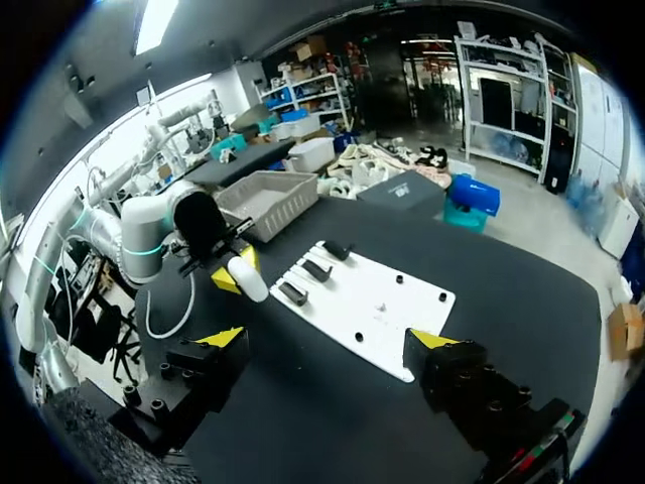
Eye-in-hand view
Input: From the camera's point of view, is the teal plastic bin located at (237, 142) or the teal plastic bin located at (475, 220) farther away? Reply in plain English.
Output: Of the pair the teal plastic bin located at (475, 220) and the teal plastic bin located at (237, 142), the one farther out is the teal plastic bin located at (237, 142).
